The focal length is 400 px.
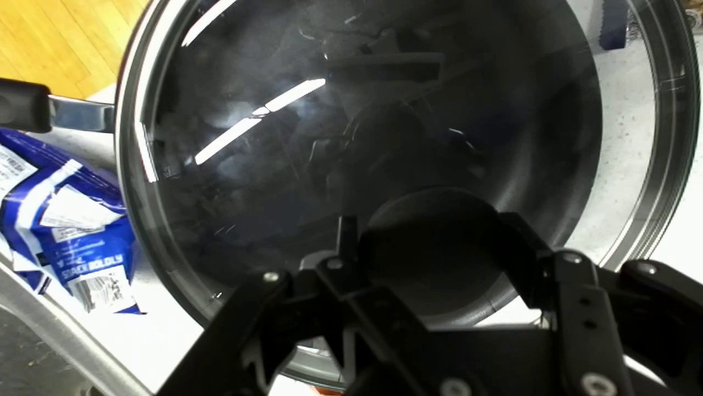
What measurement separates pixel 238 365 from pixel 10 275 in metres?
0.373

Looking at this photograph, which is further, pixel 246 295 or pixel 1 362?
pixel 1 362

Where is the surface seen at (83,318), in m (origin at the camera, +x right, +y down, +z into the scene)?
(-0.246, 0.113, 0.363)

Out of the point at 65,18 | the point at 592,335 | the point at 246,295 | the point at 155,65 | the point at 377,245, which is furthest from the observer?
the point at 65,18

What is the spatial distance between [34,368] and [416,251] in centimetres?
68.0

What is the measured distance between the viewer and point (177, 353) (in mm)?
384

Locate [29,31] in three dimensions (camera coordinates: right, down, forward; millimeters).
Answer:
(-864, -430, 1063)

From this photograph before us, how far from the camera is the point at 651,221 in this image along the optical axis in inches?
8.71

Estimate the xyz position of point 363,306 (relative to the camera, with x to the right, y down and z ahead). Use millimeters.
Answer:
(2, 26, 92)

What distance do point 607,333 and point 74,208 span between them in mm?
282

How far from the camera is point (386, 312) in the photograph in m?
0.090

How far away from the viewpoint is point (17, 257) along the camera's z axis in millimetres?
290

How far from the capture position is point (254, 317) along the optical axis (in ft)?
0.323

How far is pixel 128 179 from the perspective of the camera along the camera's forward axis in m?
0.201

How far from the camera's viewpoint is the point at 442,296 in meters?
0.155

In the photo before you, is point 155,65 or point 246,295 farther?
point 155,65

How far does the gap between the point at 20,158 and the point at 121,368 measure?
241 millimetres

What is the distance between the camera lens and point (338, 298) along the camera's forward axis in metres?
0.102

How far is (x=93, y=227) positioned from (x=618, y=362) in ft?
1.057

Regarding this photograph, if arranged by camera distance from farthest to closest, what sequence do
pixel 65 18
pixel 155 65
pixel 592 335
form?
pixel 65 18, pixel 155 65, pixel 592 335

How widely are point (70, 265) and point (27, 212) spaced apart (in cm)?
5.4

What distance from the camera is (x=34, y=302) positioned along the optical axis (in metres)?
0.355

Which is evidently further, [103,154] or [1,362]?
[1,362]
